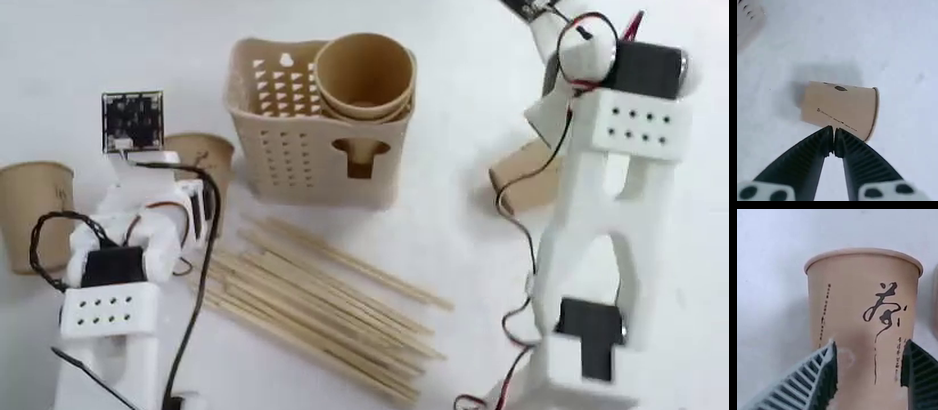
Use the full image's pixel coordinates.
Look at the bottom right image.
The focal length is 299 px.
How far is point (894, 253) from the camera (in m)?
0.147
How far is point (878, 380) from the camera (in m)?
0.139
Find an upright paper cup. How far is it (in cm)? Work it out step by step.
Location: (863, 302)
Endpoints: (810, 333), (913, 333)
Size in pixels = 913 - 810 = 103 px
Real size ≈ 5.2 cm
Depth = focal length * real size / size in pixels = 299 * 5.2 / 103 = 15.1 cm
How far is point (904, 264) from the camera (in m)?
0.150
